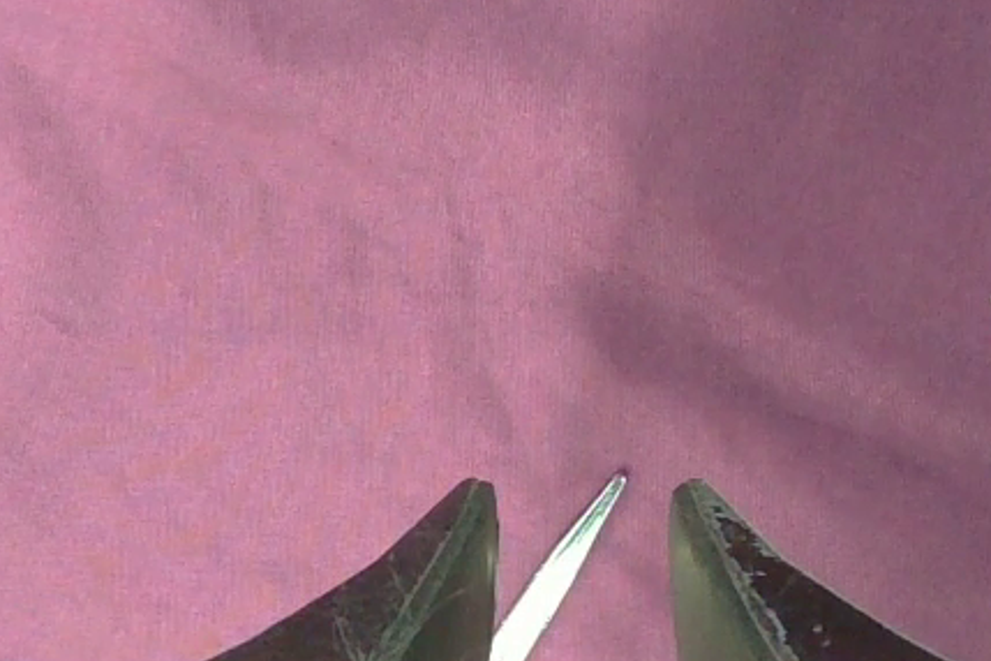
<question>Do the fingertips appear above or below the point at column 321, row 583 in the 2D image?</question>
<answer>Above.</answer>
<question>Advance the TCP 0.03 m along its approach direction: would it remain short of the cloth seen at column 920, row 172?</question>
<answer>Yes.</answer>
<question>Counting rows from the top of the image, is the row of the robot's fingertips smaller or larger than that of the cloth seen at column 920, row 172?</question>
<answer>Larger.</answer>
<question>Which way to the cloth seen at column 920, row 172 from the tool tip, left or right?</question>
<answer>Right.</answer>
